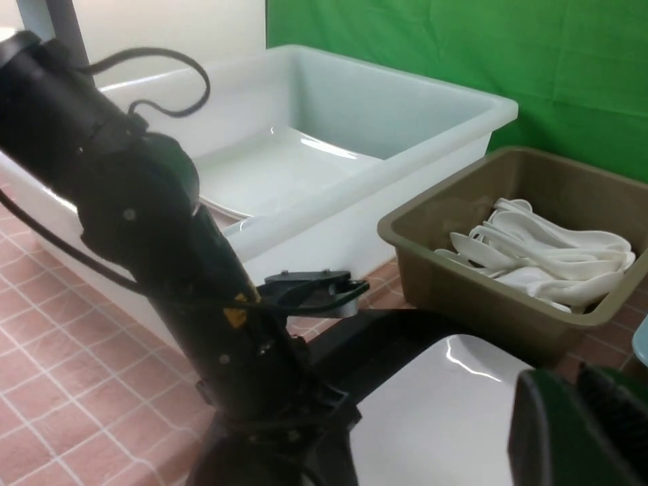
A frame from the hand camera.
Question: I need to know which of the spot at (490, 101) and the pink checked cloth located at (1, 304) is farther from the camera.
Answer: the spot at (490, 101)

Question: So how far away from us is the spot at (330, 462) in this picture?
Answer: Roughly 36.0 cm.

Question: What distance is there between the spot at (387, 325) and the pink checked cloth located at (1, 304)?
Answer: Roughly 38.3 cm in a straight line.

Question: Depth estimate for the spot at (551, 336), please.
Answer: I'd estimate 51.5 cm.

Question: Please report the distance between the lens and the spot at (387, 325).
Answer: I'd say 58.6 cm.

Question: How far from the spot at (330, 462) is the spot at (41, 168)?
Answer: Roughly 22.7 cm.

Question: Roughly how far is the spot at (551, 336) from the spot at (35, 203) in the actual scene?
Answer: 49.3 cm or so.

